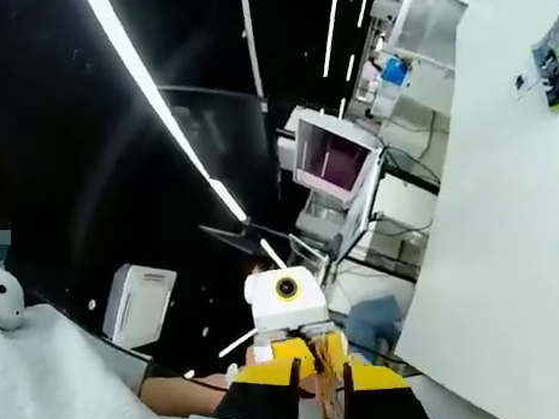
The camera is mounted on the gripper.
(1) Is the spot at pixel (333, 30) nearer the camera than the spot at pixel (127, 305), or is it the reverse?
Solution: the spot at pixel (127, 305)
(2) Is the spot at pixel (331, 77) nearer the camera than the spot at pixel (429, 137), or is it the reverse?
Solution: the spot at pixel (429, 137)
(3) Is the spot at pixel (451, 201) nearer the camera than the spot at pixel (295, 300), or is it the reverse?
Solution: the spot at pixel (295, 300)
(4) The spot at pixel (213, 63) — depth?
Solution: 249 cm
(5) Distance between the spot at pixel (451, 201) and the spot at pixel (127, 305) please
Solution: 289 cm
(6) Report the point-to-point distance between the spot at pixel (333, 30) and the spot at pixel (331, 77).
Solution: 114 cm
